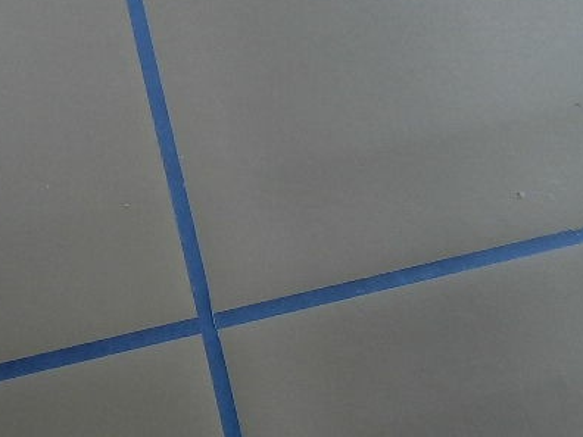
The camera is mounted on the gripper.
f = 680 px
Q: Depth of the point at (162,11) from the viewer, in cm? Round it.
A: 43 centimeters
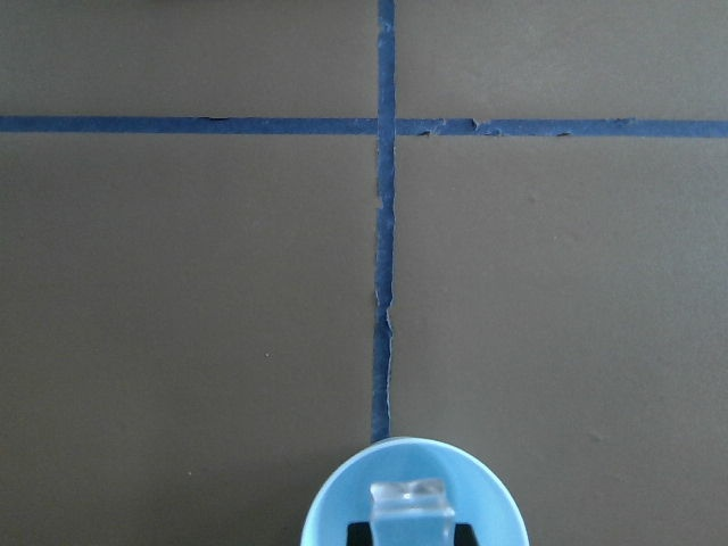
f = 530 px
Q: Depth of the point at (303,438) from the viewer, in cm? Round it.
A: 27 centimeters
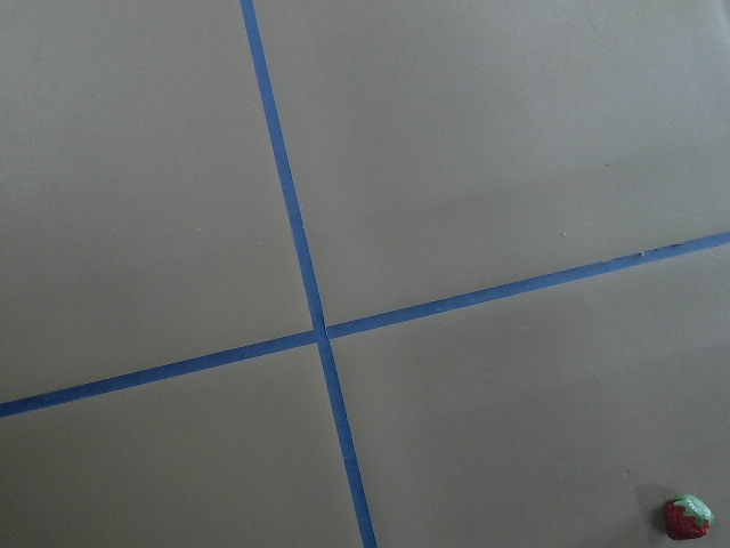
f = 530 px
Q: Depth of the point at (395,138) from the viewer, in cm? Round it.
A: 43 centimeters
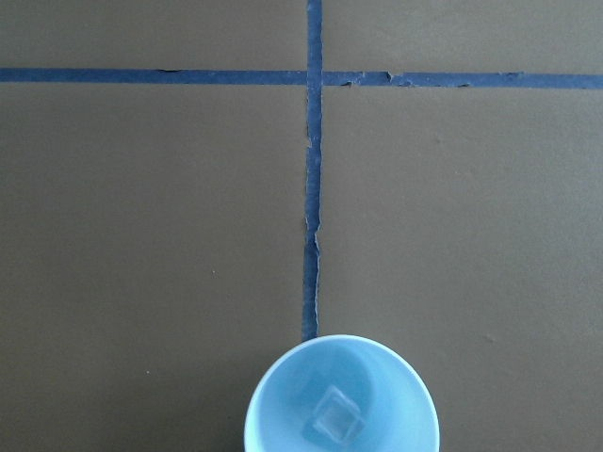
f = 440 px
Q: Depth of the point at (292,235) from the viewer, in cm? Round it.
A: 27 centimeters
